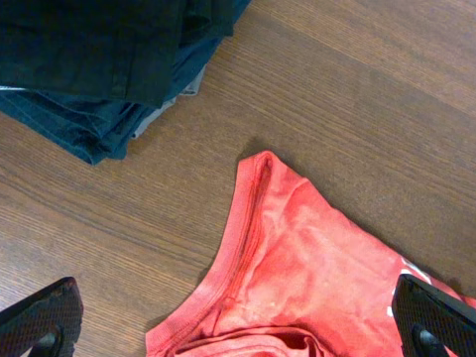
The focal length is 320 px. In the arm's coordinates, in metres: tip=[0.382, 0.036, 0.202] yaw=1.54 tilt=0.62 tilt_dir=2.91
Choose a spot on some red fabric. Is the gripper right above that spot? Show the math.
Red fabric: pixel (293, 296)
Spot straight below the gripper: (207, 249)
Offset right in the picture ~ 0.080 m
Offset up in the picture ~ -0.043 m
Picture right, in the arm's axes = (cos(yaw), sin(yaw)) = (cos(1.54), sin(1.54)) = (0.031, 1.000)
Picture up, in the arm's axes = (-sin(yaw), cos(yaw)) = (-1.000, 0.031)
Move = offset right * picture right + offset up * picture up = 0.080 * (0.031, 1.000) + (-0.043) * (-1.000, 0.031) = (0.045, 0.079) m
New position = tip + move = (0.382, 0.036) + (0.045, 0.079) = (0.427, 0.115) m
Distance to move = sqrt(0.045**2 + 0.079**2) = 0.091 m
Lined up (within 0.02 m)? 0.091 >= 0.02, so no
